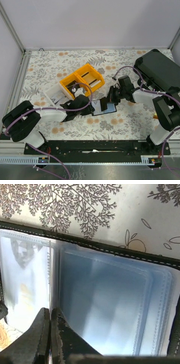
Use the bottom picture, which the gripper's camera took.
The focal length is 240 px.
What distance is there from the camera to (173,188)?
119 millimetres

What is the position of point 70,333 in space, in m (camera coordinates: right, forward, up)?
(-0.008, 0.098, -0.024)

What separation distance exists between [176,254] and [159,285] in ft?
0.060

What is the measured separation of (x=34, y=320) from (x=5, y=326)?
147 millimetres

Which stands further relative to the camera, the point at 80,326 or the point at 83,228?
the point at 80,326

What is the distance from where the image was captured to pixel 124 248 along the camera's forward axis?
0.141 metres

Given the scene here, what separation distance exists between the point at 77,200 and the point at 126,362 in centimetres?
12.9

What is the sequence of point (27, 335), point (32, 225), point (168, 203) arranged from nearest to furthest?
1. point (27, 335)
2. point (168, 203)
3. point (32, 225)

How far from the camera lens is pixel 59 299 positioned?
0.180 m

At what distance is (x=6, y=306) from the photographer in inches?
8.56

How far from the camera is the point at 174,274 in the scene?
0.128 metres

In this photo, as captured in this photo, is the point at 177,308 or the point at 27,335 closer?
the point at 27,335

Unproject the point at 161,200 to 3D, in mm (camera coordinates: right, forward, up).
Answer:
(33, 123, 35)

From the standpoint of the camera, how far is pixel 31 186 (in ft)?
0.539

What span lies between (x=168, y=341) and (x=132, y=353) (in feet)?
0.086

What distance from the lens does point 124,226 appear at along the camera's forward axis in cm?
13.8

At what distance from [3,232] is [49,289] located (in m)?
0.061

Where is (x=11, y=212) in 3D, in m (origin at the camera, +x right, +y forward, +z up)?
(-0.062, 0.184, 0.048)

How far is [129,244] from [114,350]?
0.072 m

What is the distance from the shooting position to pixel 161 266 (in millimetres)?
131

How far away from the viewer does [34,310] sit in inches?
7.83

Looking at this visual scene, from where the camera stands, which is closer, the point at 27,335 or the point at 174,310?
the point at 27,335

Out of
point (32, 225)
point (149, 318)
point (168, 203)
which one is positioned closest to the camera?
point (168, 203)
